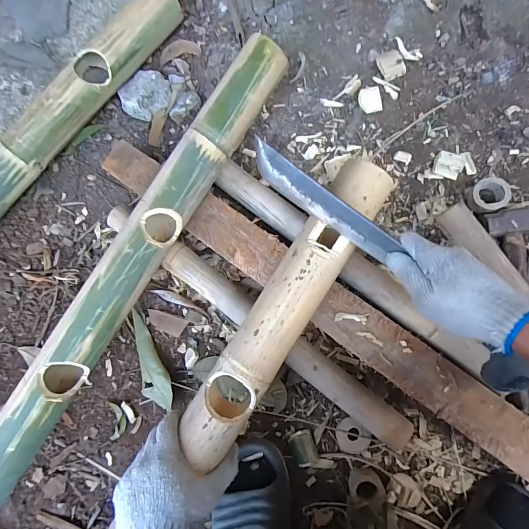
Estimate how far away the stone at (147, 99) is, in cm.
57.4
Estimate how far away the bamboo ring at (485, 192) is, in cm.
48.8
